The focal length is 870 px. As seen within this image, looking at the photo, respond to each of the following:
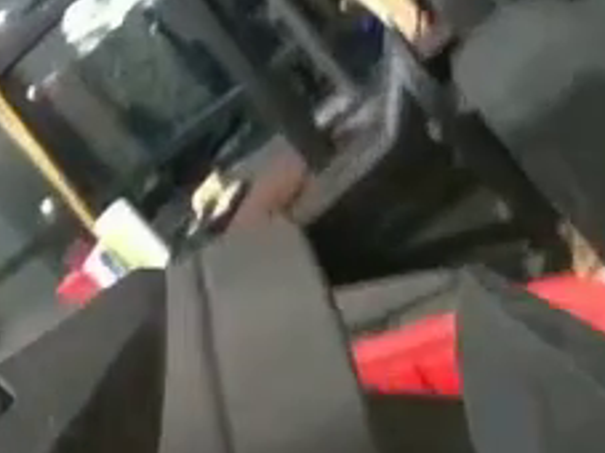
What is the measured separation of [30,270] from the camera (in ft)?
15.077

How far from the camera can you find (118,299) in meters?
0.090

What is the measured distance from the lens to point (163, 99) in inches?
156.47

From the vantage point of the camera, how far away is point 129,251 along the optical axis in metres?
2.388

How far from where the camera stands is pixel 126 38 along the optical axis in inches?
152.52

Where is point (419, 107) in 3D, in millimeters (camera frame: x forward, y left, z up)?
(208, -28, 29)

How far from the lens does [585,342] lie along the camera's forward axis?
0.281ft

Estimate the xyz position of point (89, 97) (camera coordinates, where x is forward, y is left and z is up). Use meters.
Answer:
(4.052, 1.030, 0.623)

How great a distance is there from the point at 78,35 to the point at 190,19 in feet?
9.915

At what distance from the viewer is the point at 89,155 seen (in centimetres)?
417.1

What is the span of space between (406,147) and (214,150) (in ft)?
12.596

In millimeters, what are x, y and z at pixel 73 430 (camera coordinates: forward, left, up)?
(65, 17, -15)

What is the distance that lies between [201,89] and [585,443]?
3.915 meters

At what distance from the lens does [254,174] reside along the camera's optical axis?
8.038ft

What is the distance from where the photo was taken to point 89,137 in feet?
13.583
